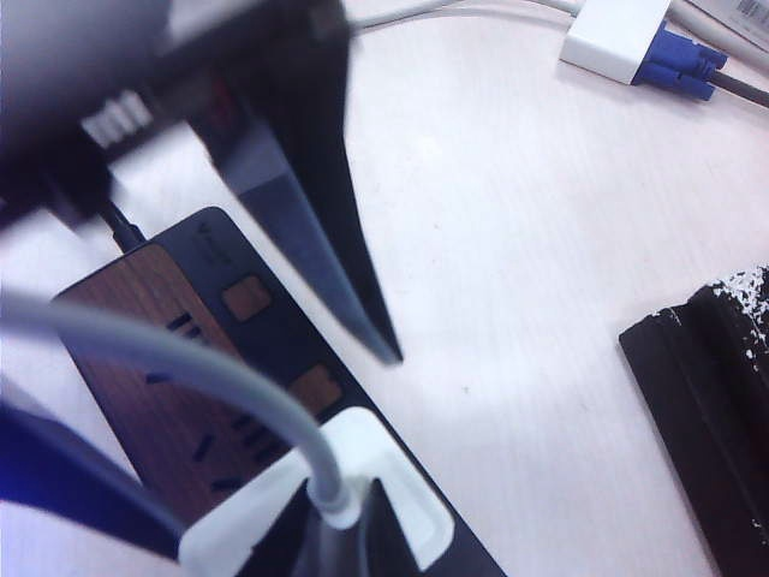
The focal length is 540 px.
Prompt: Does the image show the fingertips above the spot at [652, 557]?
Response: Yes.

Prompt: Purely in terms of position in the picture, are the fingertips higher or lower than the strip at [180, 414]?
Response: The fingertips are lower in the picture.

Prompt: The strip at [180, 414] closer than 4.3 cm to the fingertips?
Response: no

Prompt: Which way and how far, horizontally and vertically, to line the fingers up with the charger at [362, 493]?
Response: 0.4 cm to the right and 0.1 cm up, then it's aligned.

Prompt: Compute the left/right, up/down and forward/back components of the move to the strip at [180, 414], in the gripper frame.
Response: In the end effector's own frame, reaching the strip at [180, 414] takes a move of 5.6 cm to the left, 3.9 cm down and 5.9 cm forward.

